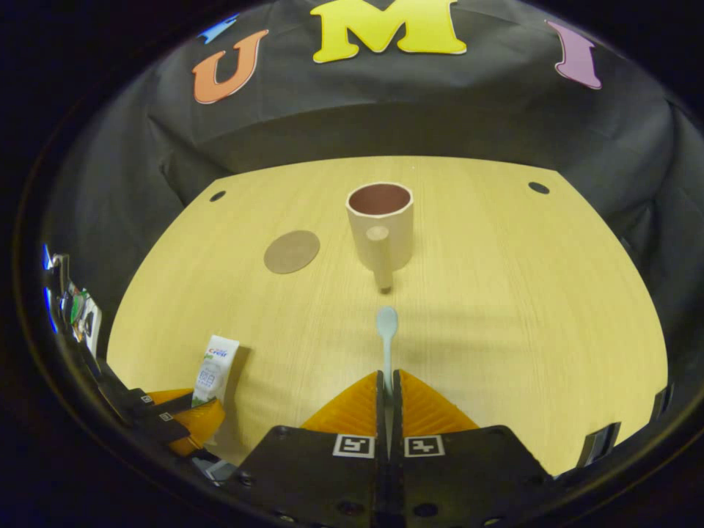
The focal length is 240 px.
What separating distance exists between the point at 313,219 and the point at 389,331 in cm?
30.9

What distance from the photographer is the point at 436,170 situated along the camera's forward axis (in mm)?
483

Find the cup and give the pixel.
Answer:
(380, 226)

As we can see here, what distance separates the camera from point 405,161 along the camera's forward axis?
53.7 centimetres

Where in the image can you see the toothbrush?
(386,331)

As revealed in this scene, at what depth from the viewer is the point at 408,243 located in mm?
282

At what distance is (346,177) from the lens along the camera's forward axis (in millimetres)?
513

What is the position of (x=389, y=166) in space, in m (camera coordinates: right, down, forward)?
(0.084, -0.274, 0.527)

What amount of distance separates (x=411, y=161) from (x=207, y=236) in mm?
528

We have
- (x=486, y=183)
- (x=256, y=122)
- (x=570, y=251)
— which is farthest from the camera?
(x=256, y=122)

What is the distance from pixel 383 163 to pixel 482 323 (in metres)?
0.492

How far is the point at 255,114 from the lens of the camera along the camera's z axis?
1.598ft

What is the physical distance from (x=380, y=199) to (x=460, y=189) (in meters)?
0.224

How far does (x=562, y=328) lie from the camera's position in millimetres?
187

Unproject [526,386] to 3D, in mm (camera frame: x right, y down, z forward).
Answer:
(173, 145, 160)

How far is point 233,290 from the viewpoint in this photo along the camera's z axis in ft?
1.071

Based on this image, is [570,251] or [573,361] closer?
[573,361]

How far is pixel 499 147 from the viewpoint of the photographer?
439mm

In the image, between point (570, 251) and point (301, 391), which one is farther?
point (570, 251)
